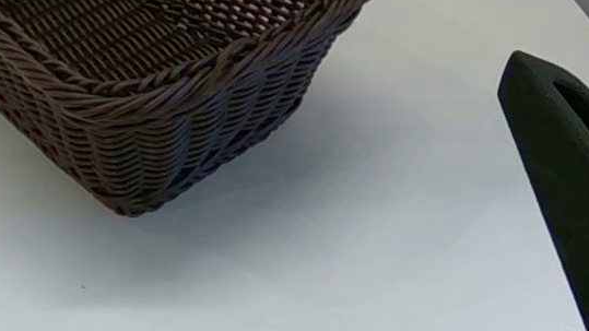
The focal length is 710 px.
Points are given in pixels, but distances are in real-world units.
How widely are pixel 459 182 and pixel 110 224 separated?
0.597 ft

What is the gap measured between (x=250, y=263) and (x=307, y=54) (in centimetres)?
10.5

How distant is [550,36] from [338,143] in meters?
0.189

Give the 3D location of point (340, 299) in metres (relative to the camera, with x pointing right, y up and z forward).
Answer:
(0.018, -0.059, 0.328)

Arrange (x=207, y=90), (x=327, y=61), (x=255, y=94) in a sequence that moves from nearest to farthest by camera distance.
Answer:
(x=207, y=90), (x=255, y=94), (x=327, y=61)

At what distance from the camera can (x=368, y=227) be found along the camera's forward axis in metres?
0.361

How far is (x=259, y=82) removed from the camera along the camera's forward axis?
0.330 m

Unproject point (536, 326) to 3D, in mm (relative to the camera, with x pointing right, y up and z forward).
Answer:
(100, -67, 329)

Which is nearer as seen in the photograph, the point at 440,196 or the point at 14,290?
the point at 14,290

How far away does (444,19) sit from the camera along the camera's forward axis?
51.0cm

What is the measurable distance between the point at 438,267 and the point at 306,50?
0.387 feet

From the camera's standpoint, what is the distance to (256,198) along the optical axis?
1.212ft

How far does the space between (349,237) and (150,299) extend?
0.101m

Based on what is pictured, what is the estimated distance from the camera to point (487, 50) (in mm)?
483

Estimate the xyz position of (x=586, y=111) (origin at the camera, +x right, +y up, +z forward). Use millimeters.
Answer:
(42, 8, 112)

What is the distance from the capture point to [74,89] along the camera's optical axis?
28.3cm

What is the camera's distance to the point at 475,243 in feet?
1.179

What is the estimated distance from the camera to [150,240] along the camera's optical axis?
0.342 m

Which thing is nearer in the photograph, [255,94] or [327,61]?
[255,94]

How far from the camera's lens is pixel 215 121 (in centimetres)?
32.4

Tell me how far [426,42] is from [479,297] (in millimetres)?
206

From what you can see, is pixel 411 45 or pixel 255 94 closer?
pixel 255 94

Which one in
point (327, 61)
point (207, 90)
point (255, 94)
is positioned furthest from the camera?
point (327, 61)
